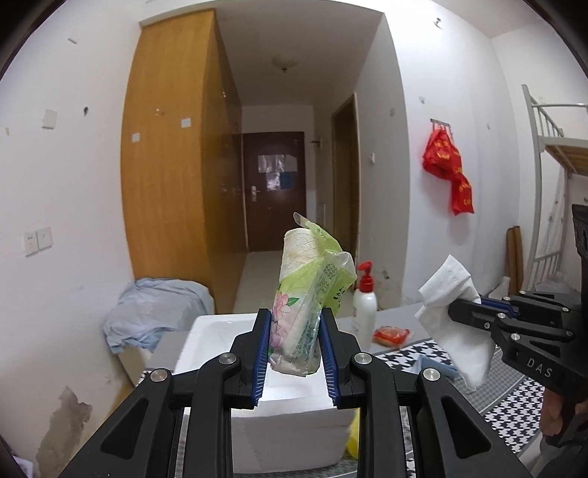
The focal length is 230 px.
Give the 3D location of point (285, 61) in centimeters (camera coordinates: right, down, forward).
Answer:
(-9.8, -197.7, 198.6)

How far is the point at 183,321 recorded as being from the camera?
99.8 centimetres

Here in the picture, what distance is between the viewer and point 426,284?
5.84 inches

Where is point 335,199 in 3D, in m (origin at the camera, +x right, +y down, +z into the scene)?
(0.517, -0.508, 2.851)

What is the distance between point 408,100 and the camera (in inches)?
46.33

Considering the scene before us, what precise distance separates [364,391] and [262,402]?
13.8cm

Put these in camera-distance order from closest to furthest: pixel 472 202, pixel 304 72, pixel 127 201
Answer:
pixel 127 201
pixel 472 202
pixel 304 72

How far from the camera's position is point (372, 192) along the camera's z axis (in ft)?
6.066

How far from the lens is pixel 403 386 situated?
0.062 m

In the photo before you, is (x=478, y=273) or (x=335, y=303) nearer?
(x=335, y=303)

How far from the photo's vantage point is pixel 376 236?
183.9cm

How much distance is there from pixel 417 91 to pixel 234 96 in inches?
87.87

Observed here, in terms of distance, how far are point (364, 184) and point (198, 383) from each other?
211.9 cm

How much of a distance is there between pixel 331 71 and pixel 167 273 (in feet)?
9.003

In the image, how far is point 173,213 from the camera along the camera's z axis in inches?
49.66

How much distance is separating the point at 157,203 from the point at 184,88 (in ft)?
2.481

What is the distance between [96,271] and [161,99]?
1.102 meters

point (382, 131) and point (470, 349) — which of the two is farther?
point (382, 131)

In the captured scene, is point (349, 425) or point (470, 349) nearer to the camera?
point (470, 349)

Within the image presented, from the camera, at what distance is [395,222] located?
1523mm

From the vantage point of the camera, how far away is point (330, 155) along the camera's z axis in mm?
2870

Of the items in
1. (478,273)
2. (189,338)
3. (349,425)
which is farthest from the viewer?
(478,273)

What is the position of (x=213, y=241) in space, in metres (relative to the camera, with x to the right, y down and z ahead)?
(-0.551, 0.013, 1.507)
